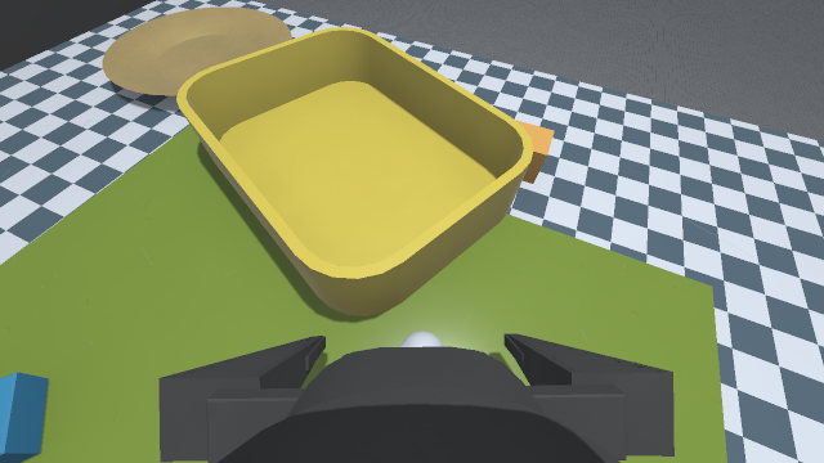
Query: gripper has to go right for the plate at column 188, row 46? Reply YES or NO.
Result: NO.
Query: Tell me how the hand must move, in its own frame, to be at the tray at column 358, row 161. (in cm)
Result: Left: 4.2 cm, up: 10.3 cm, forward: 9.3 cm.
Query: How much should the claw move across and up or down to aim at the spot at column 319, row 129 (cm)?
Result: Left: 7.7 cm, up: 13.4 cm.
Query: Left of the end effector or right of it, where's the spot at column 134, row 362?
Result: Left.
Query: Along the approach direction, how far must the gripper still advance to reach the plate (cm)?
Result: About 18.2 cm.
Query: How much lateral travel brings the tool tip in line with the spot at column 653, row 246 (cm)?
Result: Right: 15.8 cm.
